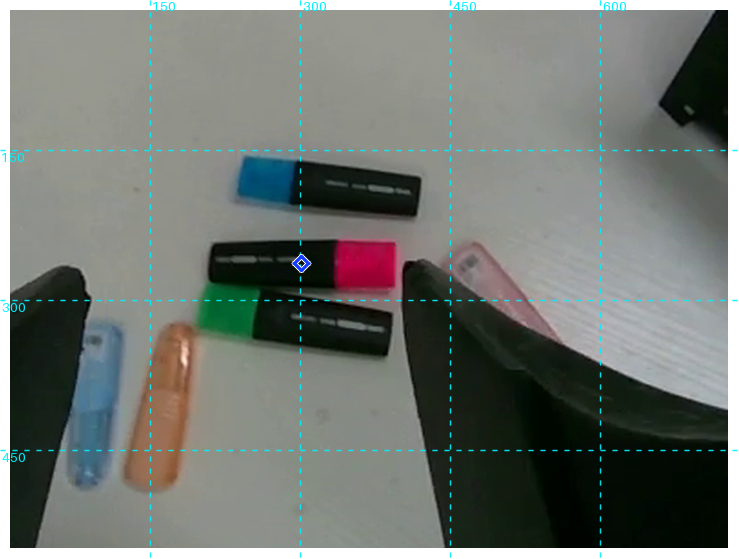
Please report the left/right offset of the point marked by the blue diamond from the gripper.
right 0.024 m

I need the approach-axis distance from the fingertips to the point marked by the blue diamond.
0.138 m

